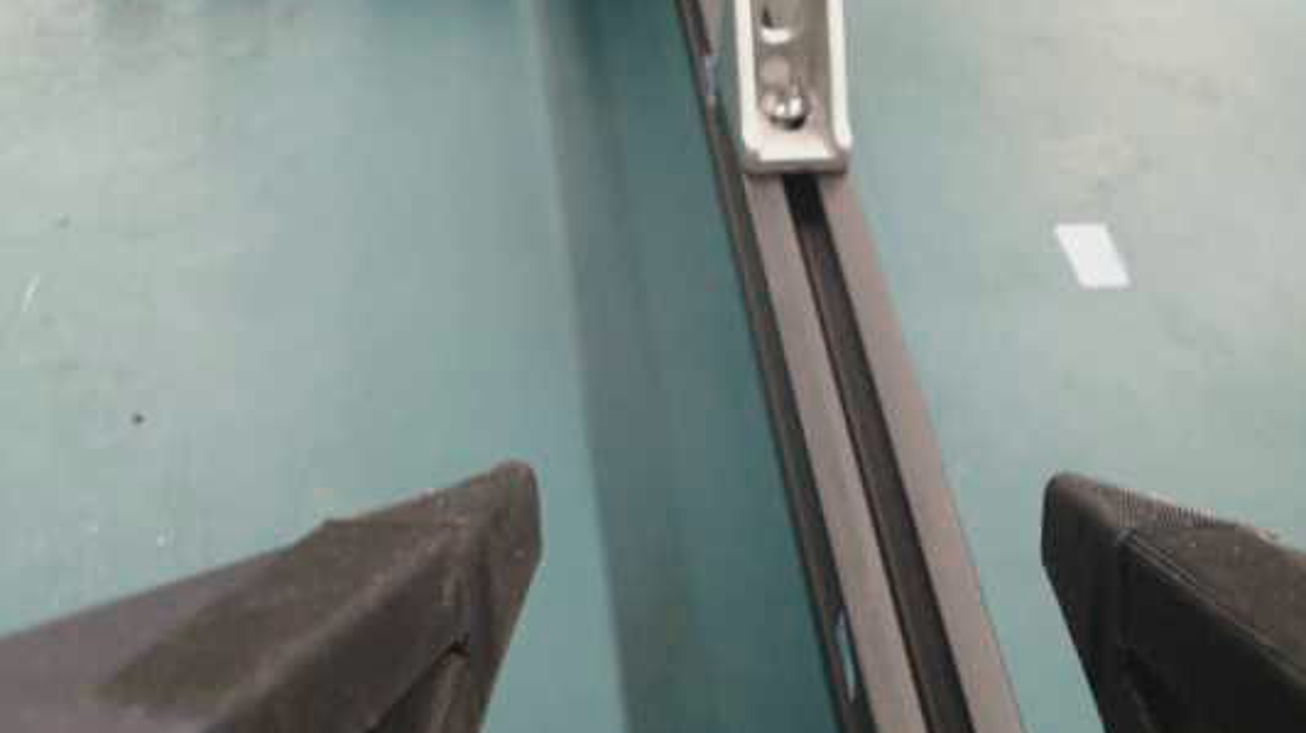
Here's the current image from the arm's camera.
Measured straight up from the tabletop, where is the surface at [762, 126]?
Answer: Its height is 3.9 cm.
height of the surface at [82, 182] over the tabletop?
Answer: Its height is 0.0 cm.
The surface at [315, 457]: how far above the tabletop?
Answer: Its height is 0.0 cm.
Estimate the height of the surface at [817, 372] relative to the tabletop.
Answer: Its height is 3.5 cm.
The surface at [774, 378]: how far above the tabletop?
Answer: Its height is 2.7 cm.
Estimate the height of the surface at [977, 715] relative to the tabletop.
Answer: It's 3.7 cm up.
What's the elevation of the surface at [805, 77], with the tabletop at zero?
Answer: Its height is 4.2 cm.
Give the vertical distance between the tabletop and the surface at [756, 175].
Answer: Its height is 3.6 cm.
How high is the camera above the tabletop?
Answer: It's 20.5 cm up.
